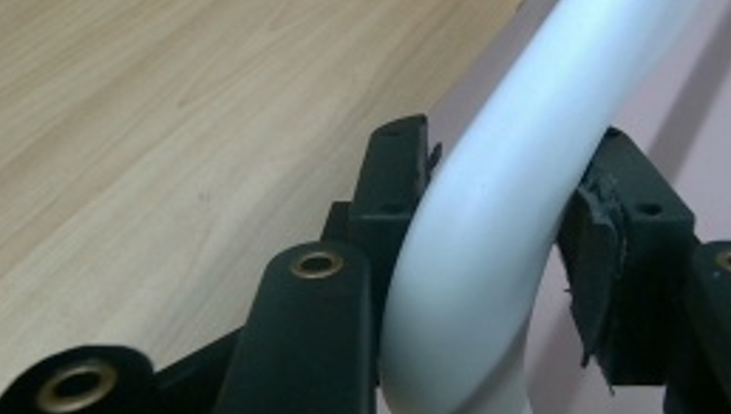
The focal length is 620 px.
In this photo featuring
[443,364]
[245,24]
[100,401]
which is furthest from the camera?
[245,24]

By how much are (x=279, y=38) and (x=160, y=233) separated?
143 mm

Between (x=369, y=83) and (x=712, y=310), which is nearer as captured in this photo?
(x=712, y=310)

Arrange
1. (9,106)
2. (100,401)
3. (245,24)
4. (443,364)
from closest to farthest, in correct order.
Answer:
(100,401), (443,364), (9,106), (245,24)

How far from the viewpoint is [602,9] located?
0.300 feet

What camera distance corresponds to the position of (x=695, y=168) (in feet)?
0.580

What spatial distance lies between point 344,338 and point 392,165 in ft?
0.143

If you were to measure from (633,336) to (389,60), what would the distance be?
1.078 feet

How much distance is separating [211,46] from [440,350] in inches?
13.31

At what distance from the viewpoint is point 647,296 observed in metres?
0.081

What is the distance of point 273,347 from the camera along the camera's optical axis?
67 mm

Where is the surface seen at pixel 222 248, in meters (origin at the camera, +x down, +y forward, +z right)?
(0.021, 0.331, -0.072)

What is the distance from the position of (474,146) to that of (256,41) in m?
0.327

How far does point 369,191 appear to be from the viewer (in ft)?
0.316

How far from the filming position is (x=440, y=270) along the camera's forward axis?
8.5 cm

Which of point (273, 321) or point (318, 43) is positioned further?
point (318, 43)

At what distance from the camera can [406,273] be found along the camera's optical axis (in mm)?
87

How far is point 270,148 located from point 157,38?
0.103 m

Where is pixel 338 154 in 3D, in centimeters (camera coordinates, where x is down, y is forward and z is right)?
(-3.0, 36.0, -1.4)

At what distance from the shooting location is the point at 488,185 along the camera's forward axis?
0.086 metres

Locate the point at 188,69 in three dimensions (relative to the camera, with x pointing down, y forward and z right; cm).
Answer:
(-8.2, 37.9, -10.3)

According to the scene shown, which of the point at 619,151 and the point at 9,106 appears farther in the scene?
the point at 9,106

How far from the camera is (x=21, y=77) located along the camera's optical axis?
0.369m
